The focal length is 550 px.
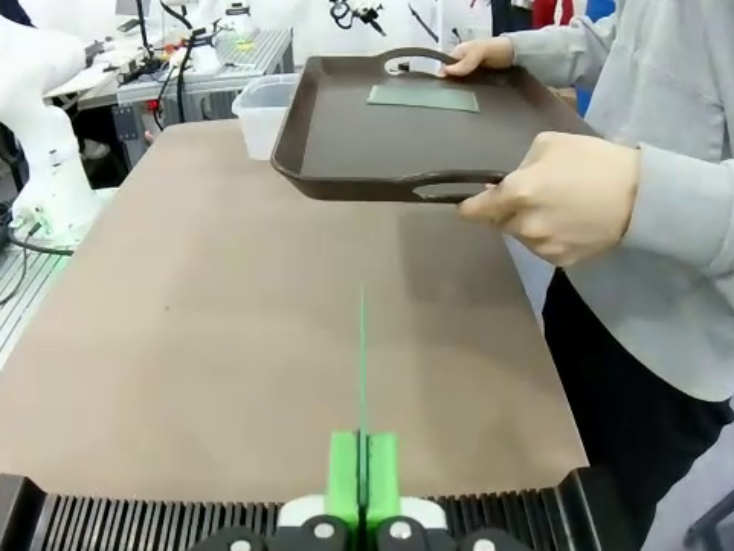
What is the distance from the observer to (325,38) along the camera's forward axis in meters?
2.980

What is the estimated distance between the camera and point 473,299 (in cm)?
60.1

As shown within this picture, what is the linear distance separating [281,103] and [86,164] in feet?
6.210

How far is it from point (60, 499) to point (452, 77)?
63.9 cm

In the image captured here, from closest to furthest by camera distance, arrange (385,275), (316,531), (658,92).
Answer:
(316,531), (658,92), (385,275)

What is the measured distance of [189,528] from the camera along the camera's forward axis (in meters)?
0.357

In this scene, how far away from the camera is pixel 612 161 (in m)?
0.330

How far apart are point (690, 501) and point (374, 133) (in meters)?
1.381

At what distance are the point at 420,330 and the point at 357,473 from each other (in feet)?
1.448

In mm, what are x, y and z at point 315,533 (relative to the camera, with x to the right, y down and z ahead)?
(-10, 50, 98)

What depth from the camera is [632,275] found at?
0.507 metres

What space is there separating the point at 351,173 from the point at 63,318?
1.318 ft

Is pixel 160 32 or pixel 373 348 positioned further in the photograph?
pixel 160 32

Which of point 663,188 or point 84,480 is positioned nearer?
point 663,188

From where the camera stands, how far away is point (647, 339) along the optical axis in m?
0.501

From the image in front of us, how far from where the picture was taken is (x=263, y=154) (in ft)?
2.945

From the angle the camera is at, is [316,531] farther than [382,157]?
No

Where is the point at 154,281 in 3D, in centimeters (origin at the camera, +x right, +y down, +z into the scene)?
(-26.2, 0.5, 64.2)

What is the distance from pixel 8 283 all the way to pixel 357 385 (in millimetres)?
784

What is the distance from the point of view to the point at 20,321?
0.795 metres

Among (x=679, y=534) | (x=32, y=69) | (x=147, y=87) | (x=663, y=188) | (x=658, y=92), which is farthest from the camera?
(x=147, y=87)

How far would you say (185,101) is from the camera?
189.3cm

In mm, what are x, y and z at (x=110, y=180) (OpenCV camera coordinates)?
(-1291, -498, 2542)
